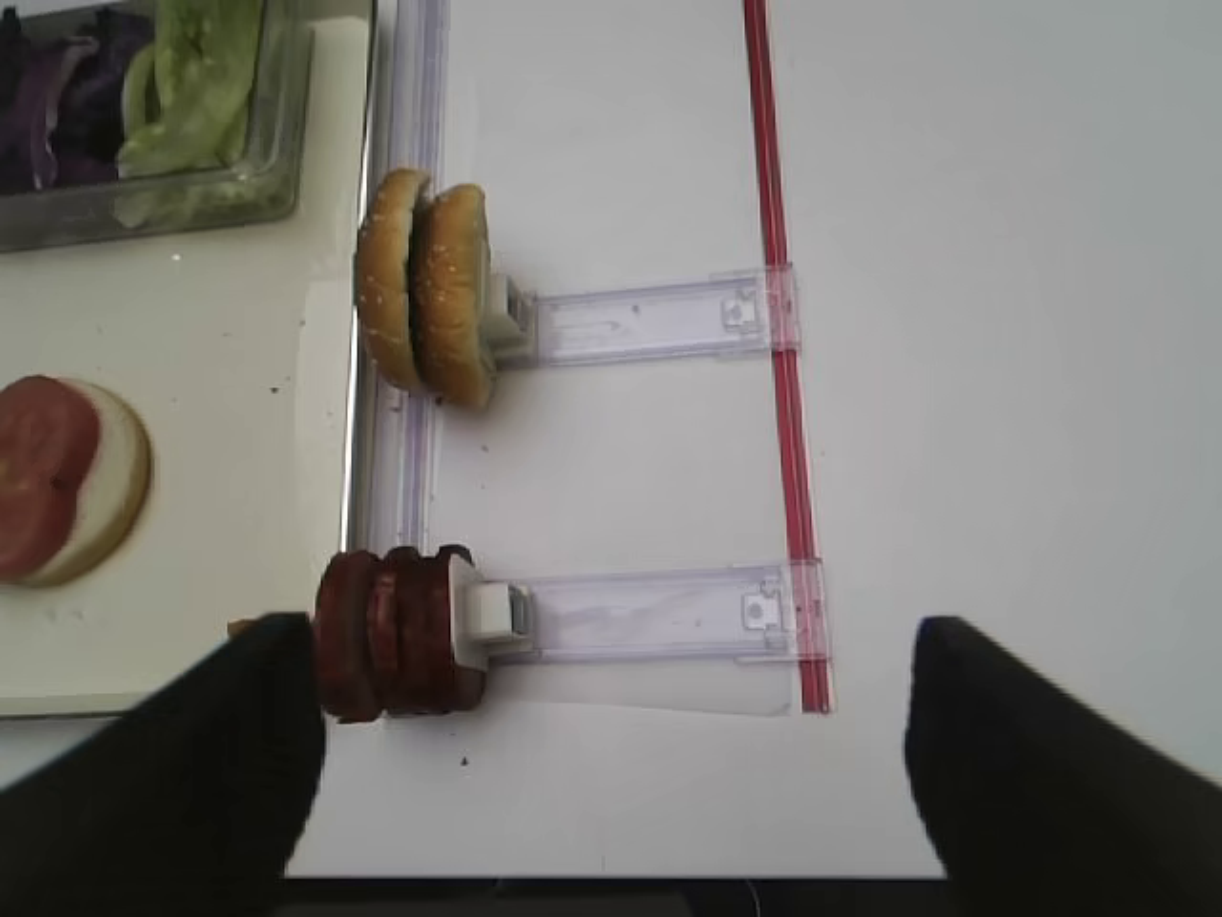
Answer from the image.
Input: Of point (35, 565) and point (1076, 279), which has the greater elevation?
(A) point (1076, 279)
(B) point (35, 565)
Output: B
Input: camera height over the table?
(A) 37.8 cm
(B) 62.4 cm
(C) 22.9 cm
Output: A
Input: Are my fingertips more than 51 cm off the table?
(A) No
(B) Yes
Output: A
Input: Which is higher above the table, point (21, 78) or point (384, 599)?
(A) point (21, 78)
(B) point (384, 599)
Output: B
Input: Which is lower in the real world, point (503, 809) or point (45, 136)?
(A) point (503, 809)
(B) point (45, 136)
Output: A
